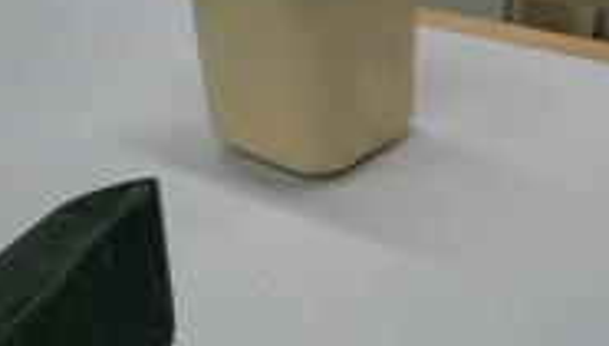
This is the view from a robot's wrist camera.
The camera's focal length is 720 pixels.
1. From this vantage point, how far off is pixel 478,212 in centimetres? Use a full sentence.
The z-distance from the camera to pixel 478,212 is 29.6cm.
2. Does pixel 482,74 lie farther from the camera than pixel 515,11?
No.
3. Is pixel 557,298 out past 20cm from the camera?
Yes.
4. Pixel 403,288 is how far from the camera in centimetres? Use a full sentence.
Measured from the camera, pixel 403,288 is 25.8cm away.
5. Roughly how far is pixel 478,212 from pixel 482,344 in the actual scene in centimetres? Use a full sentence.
distance from pixel 478,212 to pixel 482,344 is roughly 7.9cm
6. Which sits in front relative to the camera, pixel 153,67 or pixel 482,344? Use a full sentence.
Between pixel 153,67 and pixel 482,344, the one that comes first in depth is pixel 482,344.
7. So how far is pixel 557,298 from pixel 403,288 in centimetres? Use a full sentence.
The actual distance between pixel 557,298 and pixel 403,288 is close to 5.6cm.
